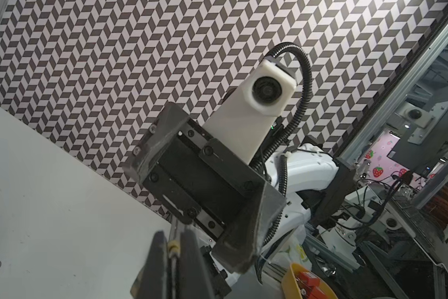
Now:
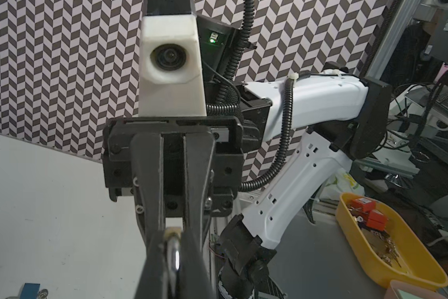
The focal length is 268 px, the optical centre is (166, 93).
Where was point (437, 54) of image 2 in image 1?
[398, 159]
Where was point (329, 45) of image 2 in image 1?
[314, 121]
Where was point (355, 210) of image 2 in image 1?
[301, 281]
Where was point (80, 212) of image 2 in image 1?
[48, 198]
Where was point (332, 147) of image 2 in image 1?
[304, 205]
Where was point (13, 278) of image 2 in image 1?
out of view
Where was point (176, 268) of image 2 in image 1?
on the gripper
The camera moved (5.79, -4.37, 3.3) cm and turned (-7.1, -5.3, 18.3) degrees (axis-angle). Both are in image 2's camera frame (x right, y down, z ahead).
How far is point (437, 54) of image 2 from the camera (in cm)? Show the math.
Same point in image 1: (398, 159)
Lens distortion: small, but non-square pixels can throw off triangulation
Depth ≈ 61.3 cm
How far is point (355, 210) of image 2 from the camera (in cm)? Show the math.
Same point in image 1: (301, 281)
Lens distortion: small, but non-square pixels can throw off triangulation
Depth ≈ 73.4 cm
